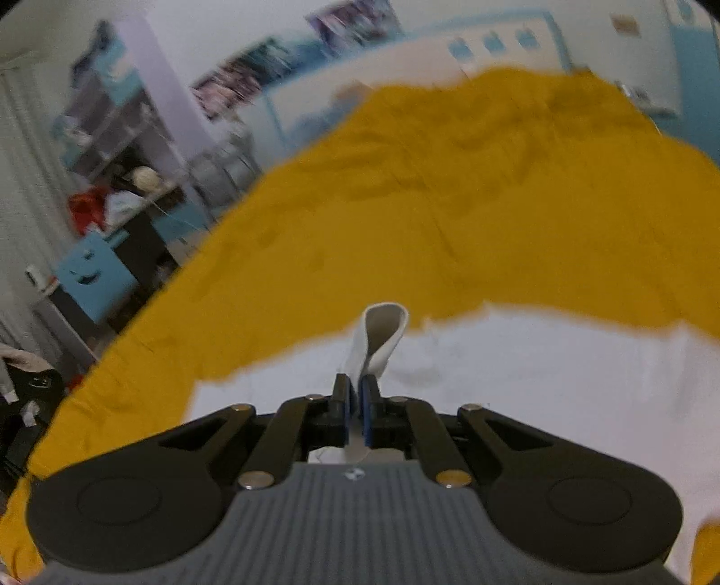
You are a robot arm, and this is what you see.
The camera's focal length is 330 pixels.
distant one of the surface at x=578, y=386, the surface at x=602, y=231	surface at x=602, y=231
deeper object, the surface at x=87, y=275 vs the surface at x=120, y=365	surface at x=87, y=275
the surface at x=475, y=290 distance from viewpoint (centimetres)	41.0
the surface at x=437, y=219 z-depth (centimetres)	58.9
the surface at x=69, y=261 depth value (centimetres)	135.0
